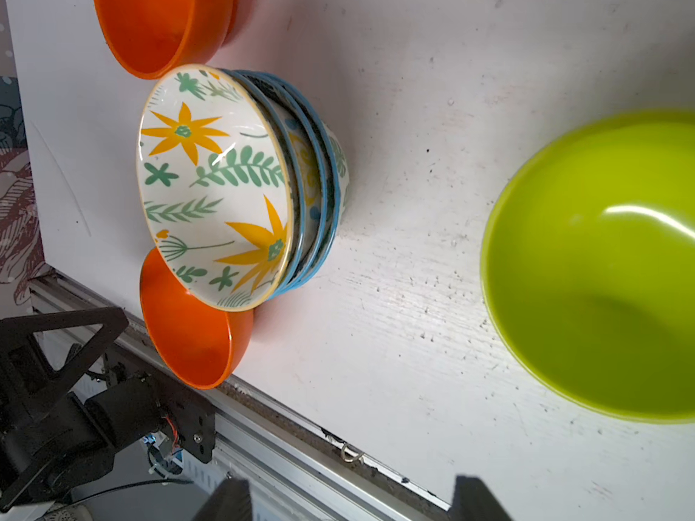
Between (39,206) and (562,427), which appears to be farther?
(39,206)

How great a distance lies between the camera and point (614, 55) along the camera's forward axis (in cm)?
18.6

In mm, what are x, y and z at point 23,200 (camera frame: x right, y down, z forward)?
(-454, -79, 575)

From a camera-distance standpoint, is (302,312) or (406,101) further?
(302,312)

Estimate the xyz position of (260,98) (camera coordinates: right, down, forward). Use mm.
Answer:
(-41, -71, 193)

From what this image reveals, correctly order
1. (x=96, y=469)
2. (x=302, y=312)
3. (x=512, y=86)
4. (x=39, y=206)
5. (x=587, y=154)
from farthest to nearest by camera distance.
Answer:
(x=39, y=206)
(x=96, y=469)
(x=302, y=312)
(x=512, y=86)
(x=587, y=154)

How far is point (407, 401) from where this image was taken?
0.945 feet

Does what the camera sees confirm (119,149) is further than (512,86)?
Yes

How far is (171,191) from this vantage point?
0.25 meters

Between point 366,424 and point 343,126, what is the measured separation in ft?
0.67

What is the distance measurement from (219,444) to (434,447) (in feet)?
0.82

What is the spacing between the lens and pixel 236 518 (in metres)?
0.09

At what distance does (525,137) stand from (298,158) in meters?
0.12

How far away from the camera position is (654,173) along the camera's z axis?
16.8 cm

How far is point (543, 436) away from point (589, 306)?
87 mm

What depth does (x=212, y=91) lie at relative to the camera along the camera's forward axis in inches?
8.55

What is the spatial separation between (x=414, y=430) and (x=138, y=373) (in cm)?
32.8

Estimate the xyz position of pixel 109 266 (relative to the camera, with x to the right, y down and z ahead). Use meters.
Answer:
(-0.273, 0.007, 0.469)

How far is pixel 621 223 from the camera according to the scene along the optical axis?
18.8cm

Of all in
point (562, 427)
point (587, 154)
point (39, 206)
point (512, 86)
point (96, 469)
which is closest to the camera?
point (587, 154)

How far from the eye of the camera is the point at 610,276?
19.6cm

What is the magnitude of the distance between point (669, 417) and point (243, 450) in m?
0.36

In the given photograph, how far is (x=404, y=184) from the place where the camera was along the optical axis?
0.25 m
